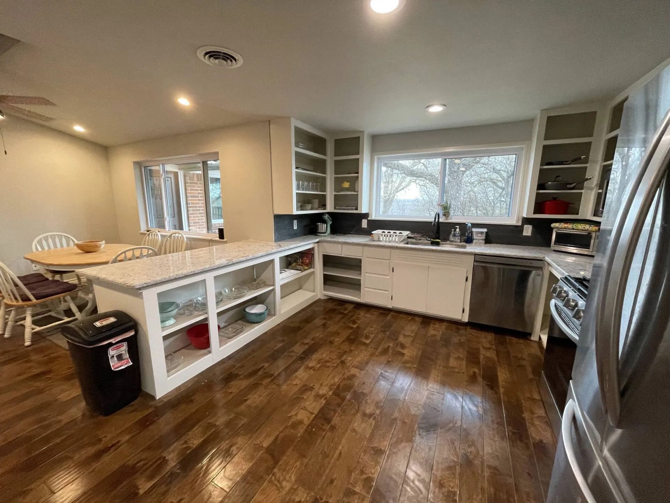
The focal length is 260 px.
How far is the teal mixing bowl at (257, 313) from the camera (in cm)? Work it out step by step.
Opposite edges: (243, 311), (268, 311)
True span ≈ 25.1 cm
Apparent span = 268 - 243 = 25 px
Distance from the camera = focal length * true span / apparent span = 260 * 25.1 / 25 = 261.0 cm
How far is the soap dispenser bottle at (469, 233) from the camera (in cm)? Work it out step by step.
Opposite edges: (469, 223), (468, 243)
True span ≈ 24.6 cm
Apparent span = sqrt((469 - 468)^2 + (243 - 223)^2) = 20 px
Distance from the camera = focal length * true span / apparent span = 260 * 24.6 / 20 = 319.8 cm
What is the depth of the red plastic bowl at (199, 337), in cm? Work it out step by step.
Opposite edges: (199, 323), (199, 349)
True span ≈ 22.0 cm
Apparent span = 349 - 323 = 26 px
Distance from the camera = focal length * true span / apparent span = 260 * 22.0 / 26 = 220.0 cm
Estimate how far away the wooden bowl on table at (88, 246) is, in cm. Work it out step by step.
Opposite edges: (74, 245), (105, 242)
True span ≈ 35.0 cm
Apparent span = sqrt((105 - 74)^2 + (245 - 242)^2) = 31 px
Distance from the camera = focal length * true span / apparent span = 260 * 35.0 / 31 = 293.5 cm
